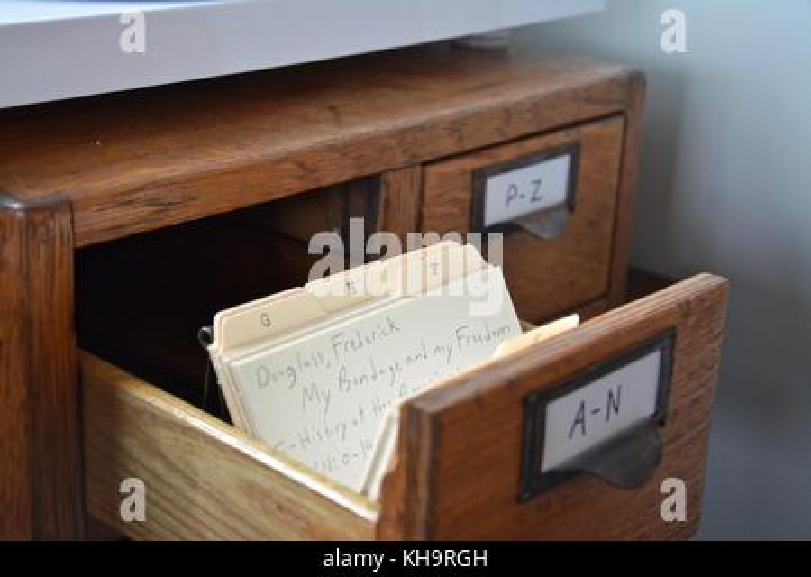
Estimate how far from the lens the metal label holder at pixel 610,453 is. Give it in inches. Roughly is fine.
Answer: 31 inches.
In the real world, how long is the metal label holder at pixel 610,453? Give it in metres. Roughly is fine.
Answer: 0.08 metres.
